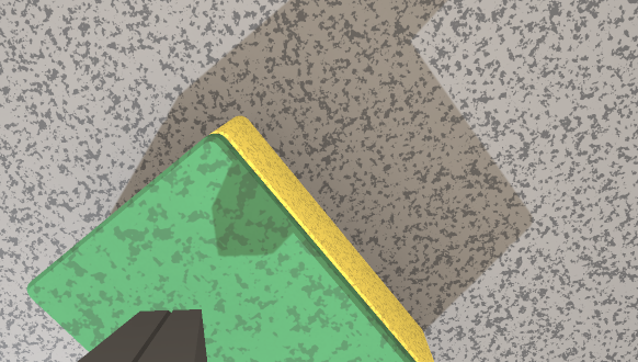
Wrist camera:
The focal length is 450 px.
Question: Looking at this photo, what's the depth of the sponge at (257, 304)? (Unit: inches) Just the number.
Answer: 4.1

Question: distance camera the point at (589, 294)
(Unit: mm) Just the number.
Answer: 146

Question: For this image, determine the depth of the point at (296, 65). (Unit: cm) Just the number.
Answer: 12.8

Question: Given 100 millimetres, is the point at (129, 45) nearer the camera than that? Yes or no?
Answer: No

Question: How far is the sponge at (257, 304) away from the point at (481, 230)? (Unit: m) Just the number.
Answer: 0.075

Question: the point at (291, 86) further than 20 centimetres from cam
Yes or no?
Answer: No

